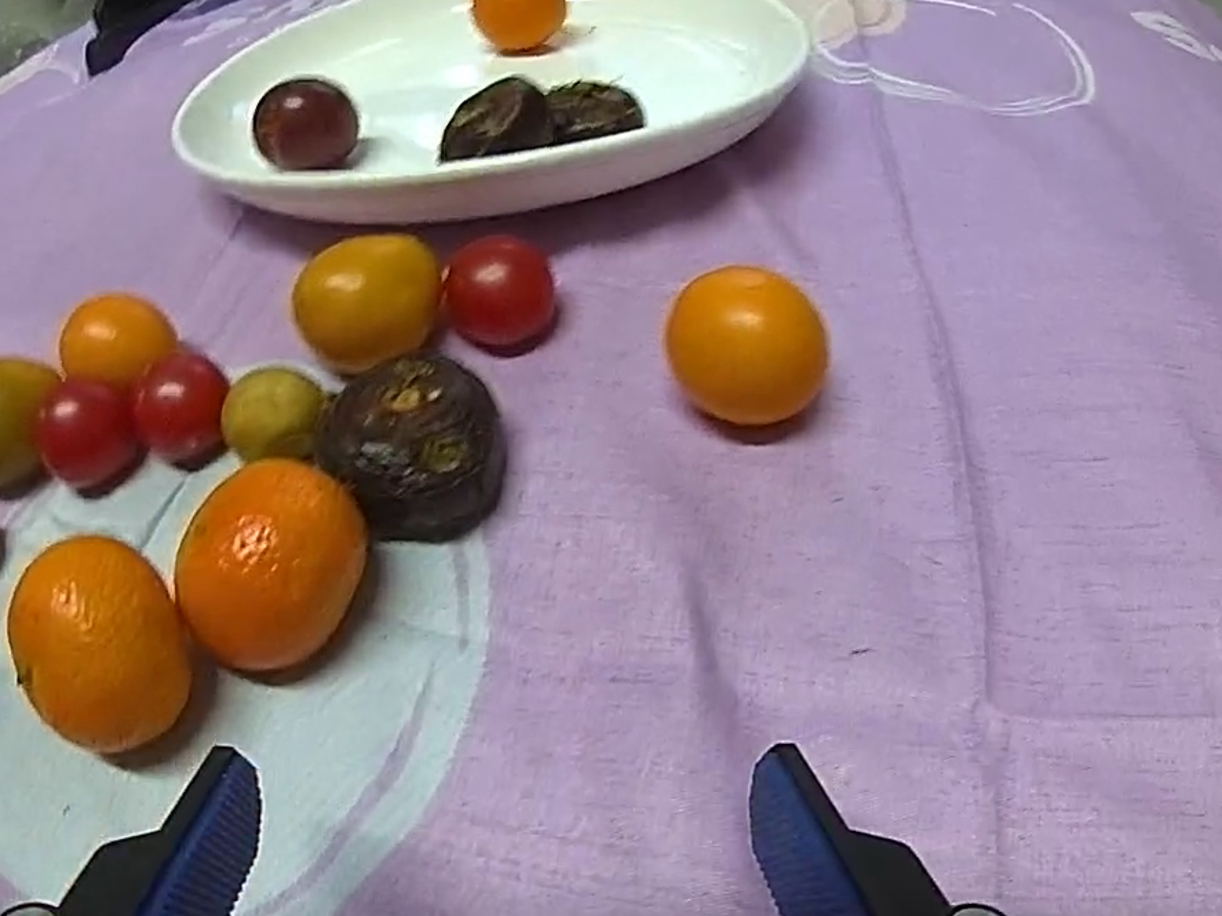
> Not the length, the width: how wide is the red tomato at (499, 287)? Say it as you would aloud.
three centimetres
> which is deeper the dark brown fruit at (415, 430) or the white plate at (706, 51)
the white plate
